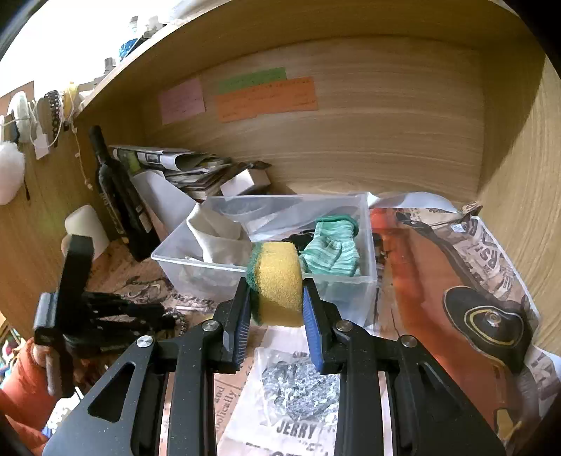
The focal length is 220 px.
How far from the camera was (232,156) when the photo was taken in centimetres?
43.9

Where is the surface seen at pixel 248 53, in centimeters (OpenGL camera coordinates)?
(-4.9, 32.3, -29.1)

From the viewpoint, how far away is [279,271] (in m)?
0.116

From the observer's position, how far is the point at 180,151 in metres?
0.376

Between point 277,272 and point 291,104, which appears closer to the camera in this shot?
point 277,272

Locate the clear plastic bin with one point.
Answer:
(370, 246)

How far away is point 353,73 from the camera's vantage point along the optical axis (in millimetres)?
265

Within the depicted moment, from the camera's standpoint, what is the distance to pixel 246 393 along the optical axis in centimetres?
15.4

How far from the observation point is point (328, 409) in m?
0.117

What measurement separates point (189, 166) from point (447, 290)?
1.541 ft

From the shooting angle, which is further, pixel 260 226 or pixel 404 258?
pixel 260 226

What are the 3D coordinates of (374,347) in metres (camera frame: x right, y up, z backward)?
(0.034, -0.039, -0.061)

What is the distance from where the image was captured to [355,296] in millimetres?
176

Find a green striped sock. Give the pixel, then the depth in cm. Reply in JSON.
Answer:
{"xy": [331, 249], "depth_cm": 23.3}

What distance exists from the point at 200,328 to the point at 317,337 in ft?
0.148

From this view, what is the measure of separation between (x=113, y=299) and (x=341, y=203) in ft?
1.106

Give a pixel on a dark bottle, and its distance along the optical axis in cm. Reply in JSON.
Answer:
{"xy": [119, 196], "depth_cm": 32.1}

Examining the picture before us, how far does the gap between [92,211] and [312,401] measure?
0.483 meters

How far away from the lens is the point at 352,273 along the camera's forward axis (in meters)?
0.204

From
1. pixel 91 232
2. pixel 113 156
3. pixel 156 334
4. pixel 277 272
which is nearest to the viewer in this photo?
pixel 277 272
